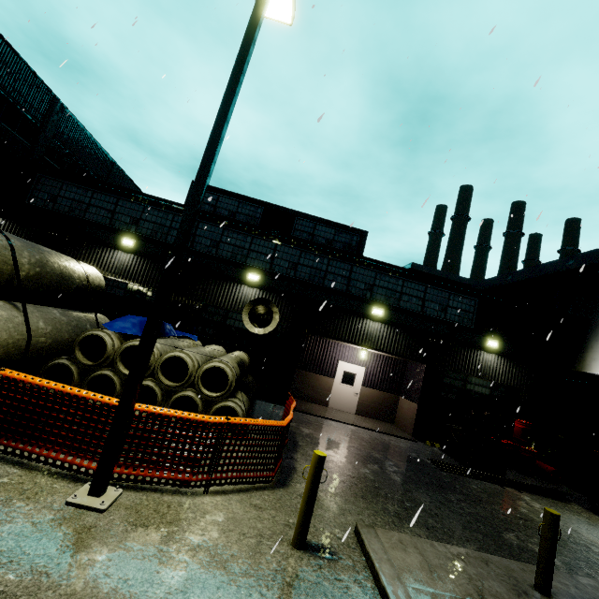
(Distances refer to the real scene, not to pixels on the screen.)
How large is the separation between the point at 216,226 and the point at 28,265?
7.61 m

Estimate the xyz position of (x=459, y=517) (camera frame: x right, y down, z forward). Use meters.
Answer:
(3.67, 5.01, 6.89)

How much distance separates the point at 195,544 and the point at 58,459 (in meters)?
2.51

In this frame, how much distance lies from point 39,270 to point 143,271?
5.21m

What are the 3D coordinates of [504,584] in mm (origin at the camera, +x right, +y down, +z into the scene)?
(3151, 4371, 4594)

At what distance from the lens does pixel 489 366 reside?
14.7 metres

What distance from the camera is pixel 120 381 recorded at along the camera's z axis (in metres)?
7.85

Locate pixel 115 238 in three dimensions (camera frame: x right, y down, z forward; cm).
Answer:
(-852, -284, 1388)

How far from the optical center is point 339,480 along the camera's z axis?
7129mm

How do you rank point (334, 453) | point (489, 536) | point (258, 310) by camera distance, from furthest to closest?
point (258, 310)
point (334, 453)
point (489, 536)

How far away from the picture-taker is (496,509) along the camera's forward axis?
797cm

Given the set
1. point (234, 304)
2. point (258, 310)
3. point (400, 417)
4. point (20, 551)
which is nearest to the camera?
point (20, 551)

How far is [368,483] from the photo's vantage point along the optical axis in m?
7.43

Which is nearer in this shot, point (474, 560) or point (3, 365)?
point (474, 560)

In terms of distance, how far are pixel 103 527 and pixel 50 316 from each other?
7.06 m

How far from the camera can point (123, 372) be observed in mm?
7793

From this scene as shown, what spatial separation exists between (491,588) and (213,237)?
14.2 meters

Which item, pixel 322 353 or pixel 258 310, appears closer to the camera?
pixel 258 310

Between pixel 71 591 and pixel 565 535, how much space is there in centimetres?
1042

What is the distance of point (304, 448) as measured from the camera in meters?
8.69

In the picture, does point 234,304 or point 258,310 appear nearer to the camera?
point 258,310

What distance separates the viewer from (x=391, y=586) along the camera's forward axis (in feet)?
12.7

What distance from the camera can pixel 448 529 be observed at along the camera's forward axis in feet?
20.3
